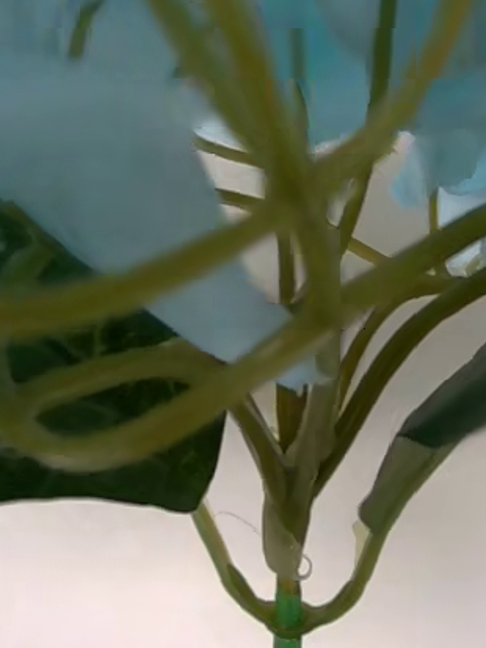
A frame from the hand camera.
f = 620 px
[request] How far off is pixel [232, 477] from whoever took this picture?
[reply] About 26.5 cm
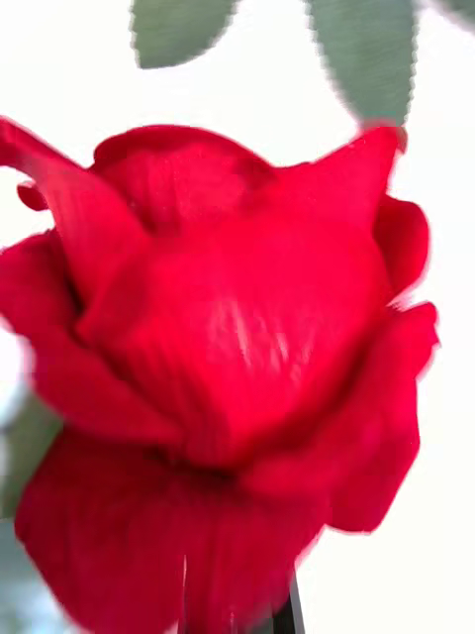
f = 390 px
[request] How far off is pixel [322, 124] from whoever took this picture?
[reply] About 10.6 cm
